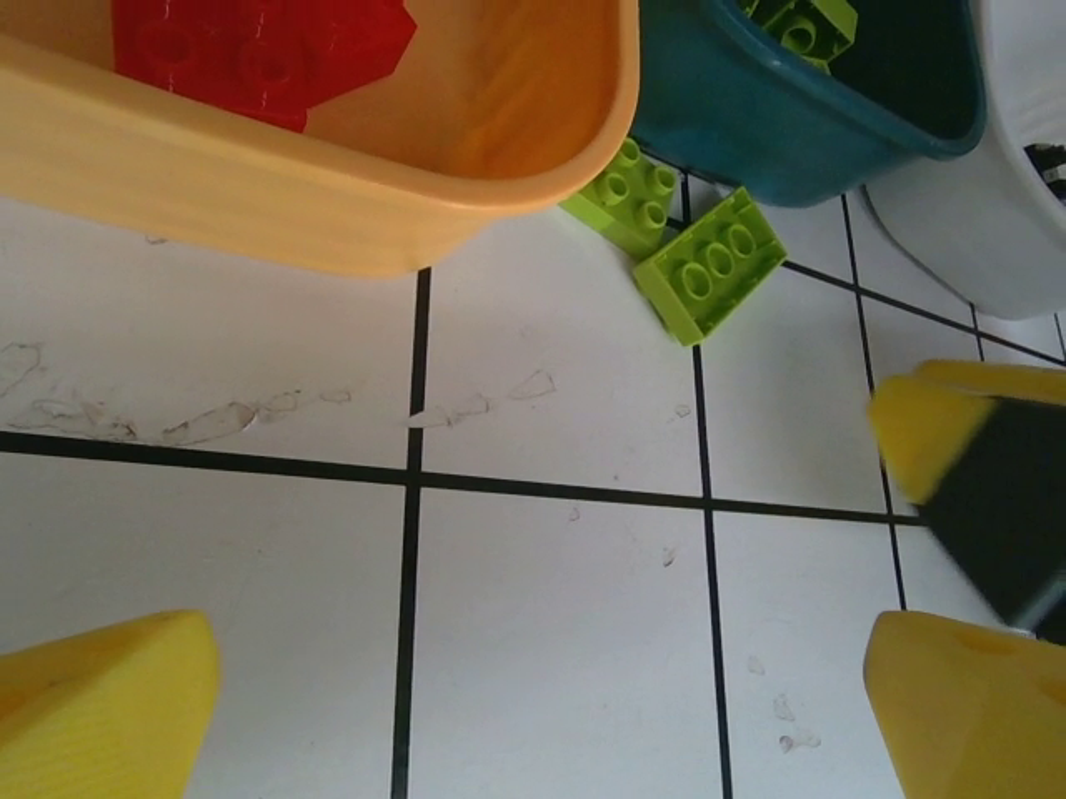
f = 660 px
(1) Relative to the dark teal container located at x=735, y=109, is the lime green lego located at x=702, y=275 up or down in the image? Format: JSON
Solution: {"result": "down"}
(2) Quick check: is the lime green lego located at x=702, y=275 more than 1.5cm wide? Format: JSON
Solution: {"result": true}
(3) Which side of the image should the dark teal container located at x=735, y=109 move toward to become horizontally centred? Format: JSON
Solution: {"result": "left"}
